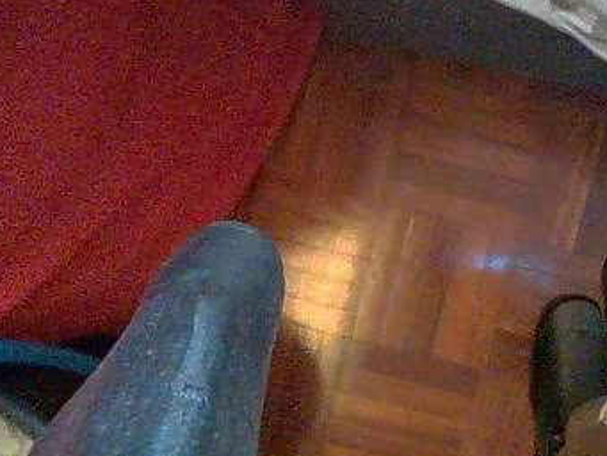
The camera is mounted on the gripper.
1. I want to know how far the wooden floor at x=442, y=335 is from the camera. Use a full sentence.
The wooden floor at x=442, y=335 is at a depth of 645 millimeters.
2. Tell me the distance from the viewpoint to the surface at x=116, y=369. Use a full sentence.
The surface at x=116, y=369 appears at a camera distance of 67 millimeters.
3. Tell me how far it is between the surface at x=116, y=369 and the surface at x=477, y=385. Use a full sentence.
In the real scene, the surface at x=116, y=369 and the surface at x=477, y=385 are separated by 612 millimeters, point to point.
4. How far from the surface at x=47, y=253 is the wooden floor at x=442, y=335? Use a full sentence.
As the crow flies, the wooden floor at x=442, y=335 to the surface at x=47, y=253 is 364 millimeters.
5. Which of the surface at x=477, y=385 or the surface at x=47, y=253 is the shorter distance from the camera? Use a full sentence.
Of the surface at x=477, y=385 and the surface at x=47, y=253, the camera is closer to the surface at x=47, y=253.
